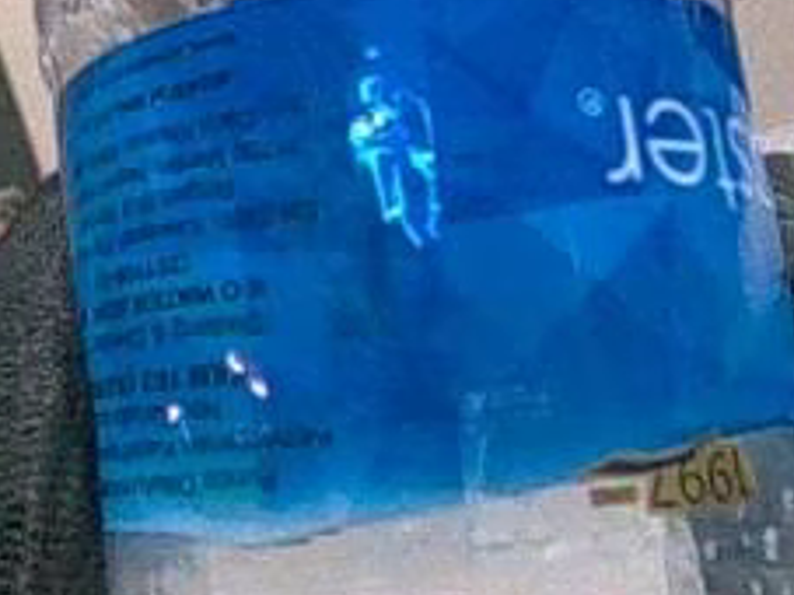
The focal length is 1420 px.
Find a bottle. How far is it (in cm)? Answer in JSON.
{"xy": [355, 512], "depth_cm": 6.8}
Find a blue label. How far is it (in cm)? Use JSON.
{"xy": [424, 236], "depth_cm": 6.8}
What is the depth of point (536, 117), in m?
0.071
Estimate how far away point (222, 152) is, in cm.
7.1
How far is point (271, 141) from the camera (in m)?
0.070
